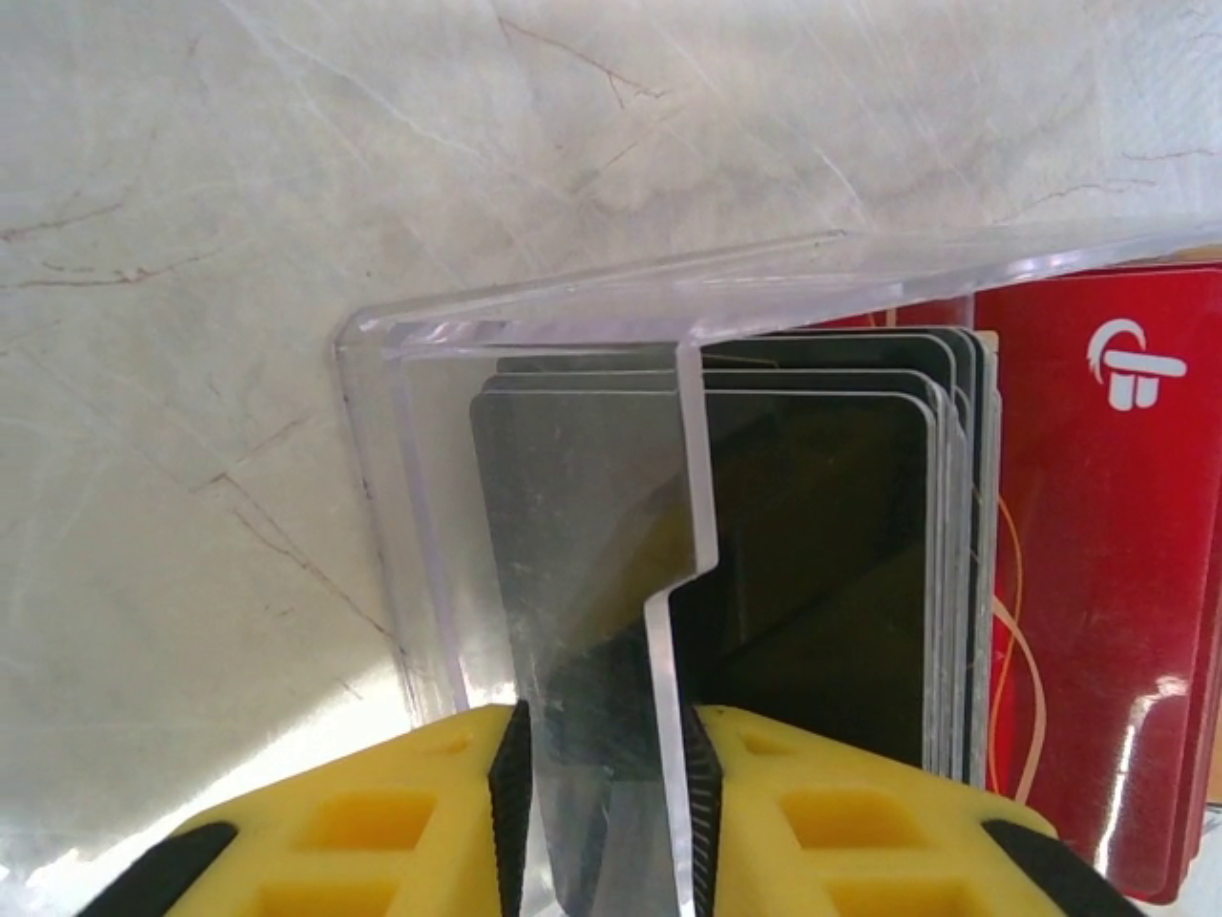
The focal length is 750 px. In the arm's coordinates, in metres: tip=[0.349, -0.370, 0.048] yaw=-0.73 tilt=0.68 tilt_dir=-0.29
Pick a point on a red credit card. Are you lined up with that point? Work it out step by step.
Red credit card: pixel (1110, 558)
Going straight down, the gripper lands at: (510, 674)
Error right in the image ~ 0.056 m
Error up in the image ~ 0.022 m
Image right, in the arm's axes = (cos(yaw), sin(yaw)) = (cos(-0.73), sin(-0.73)) = (0.745, -0.667)
Image up, in the arm's axes = (-sin(yaw), cos(yaw)) = (0.667, 0.745)
Move = error right * image right + error up * image up = 0.056 * (0.745, -0.667) + 0.022 * (0.667, 0.745) = (0.056, -0.021) m
Goal = tip + move = (0.349, -0.370) + (0.056, -0.021) = (0.405, -0.391) m
Length of the move = sqrt(0.056**2 + (-0.021)**2) = 0.060 m
Lined up (within 0.02 m)? 0.060 >= 0.02, so no
